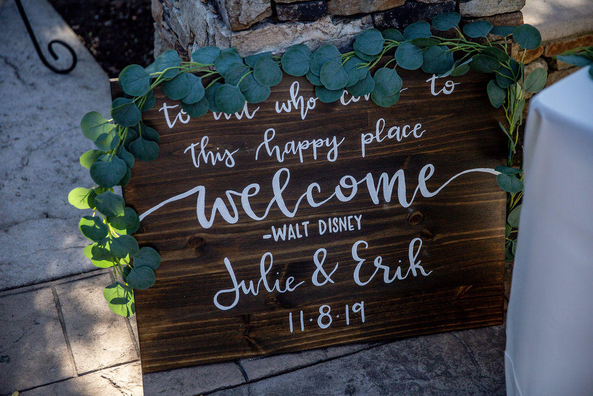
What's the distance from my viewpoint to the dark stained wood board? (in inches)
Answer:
51.0 inches
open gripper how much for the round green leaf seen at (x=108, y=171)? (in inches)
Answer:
2.3 inches
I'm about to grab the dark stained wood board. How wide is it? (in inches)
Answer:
25.3 inches
